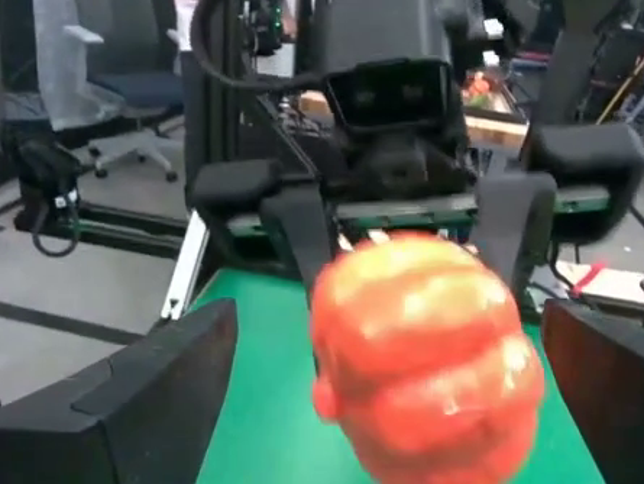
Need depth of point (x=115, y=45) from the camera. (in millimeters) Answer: Around 2823 mm.
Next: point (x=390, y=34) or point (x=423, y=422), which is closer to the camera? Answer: Point (x=423, y=422).
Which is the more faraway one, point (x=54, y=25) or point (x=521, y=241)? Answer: Point (x=54, y=25).
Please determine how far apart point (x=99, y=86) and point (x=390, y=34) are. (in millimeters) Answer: Around 3063 mm.
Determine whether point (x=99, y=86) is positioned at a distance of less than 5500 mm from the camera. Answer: Yes.
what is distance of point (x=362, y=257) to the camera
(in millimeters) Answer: Around 130 mm.
